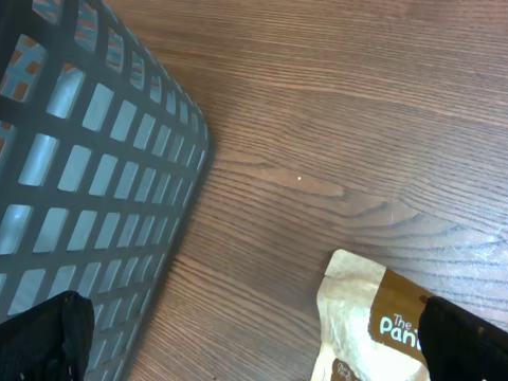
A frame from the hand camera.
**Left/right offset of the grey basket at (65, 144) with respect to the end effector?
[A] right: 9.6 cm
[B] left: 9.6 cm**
B

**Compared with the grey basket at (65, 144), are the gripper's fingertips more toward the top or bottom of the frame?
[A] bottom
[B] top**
A

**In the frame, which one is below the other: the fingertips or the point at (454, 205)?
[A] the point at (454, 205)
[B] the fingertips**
B

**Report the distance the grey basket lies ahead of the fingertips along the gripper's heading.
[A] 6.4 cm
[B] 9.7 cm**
B

